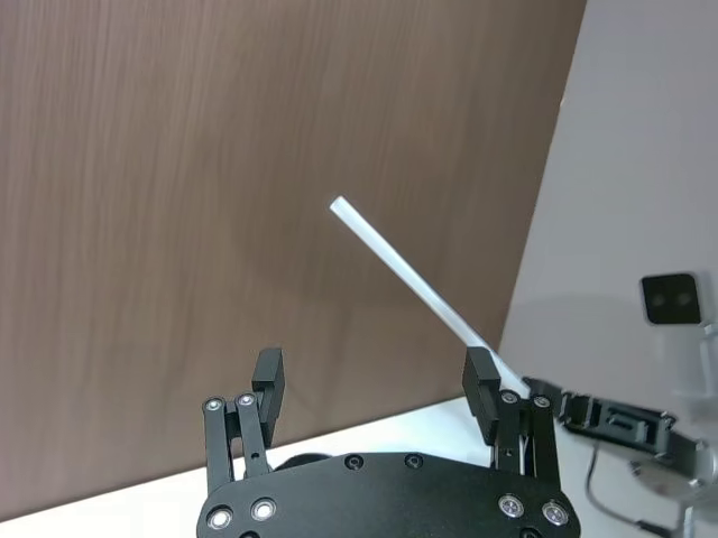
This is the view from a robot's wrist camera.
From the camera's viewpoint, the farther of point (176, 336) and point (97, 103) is point (176, 336).
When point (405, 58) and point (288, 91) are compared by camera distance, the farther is point (405, 58).
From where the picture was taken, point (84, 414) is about 39 cm away.
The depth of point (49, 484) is 38 cm.
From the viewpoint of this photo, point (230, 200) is 42 cm away.
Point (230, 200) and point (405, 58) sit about 27 cm from each other.
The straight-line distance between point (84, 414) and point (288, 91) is 35 cm.
